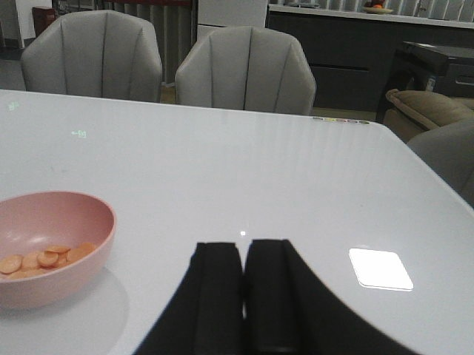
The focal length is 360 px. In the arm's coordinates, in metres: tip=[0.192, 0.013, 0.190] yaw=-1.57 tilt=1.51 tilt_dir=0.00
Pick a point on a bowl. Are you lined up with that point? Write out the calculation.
Bowl: at (38, 221)
Going straight down, the gripper lands at: (244, 268)
Error right in the picture ≈ -0.202 m
Error up in the picture ≈ 0.226 m
Picture right, in the arm's axes = (cos(yaw), sin(yaw)) = (cos(-1.57), sin(-1.57)) = (0.001, -1.000)
Picture up, in the arm's axes = (-sin(yaw), cos(yaw)) = (1.000, 0.001)
Move = error right × picture right + error up × picture up = -0.202 × (0.001, -1.000) + 0.226 × (1.000, 0.001) = (0.226, 0.202) m
New position = tip + move = (0.192, 0.013) + (0.226, 0.202) = (0.418, 0.215) m
Length of the move = √(0.226² + 0.202²) = 0.303 m
Lined up (within 0.02 m)? 0.303 ≥ 0.02, so no
